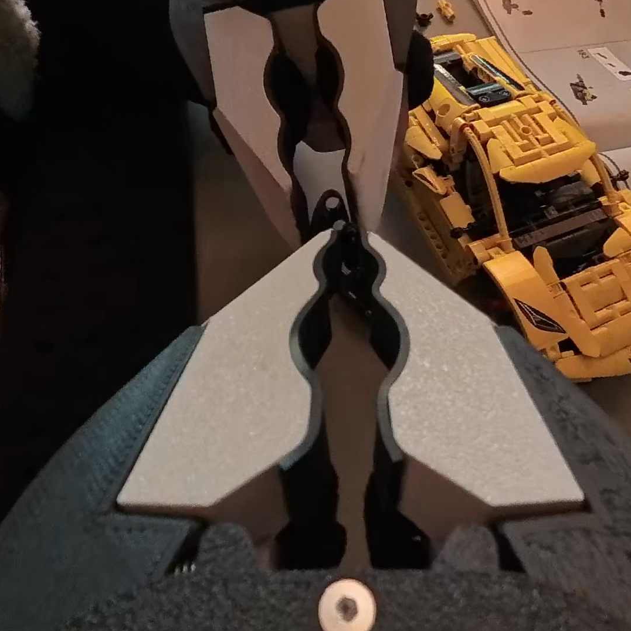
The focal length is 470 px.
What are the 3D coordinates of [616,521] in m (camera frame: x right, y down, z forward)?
(0.040, 0.027, 0.060)

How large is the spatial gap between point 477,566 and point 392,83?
0.493 ft

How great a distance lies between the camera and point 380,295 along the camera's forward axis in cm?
10.3

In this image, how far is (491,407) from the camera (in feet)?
0.253

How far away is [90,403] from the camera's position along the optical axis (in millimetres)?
252

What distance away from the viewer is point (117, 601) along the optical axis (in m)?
0.055

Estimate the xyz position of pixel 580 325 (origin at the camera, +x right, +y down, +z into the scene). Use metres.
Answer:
(0.146, 0.005, 0.248)

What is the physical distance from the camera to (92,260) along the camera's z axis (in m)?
0.284

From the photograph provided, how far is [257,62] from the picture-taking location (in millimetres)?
166

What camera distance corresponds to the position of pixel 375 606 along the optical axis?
0.172 feet

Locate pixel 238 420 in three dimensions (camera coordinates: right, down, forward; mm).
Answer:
(-12, 17, 78)

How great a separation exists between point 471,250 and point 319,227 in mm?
139

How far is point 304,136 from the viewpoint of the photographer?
0.227m

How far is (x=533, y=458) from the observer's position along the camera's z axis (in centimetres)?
6.9
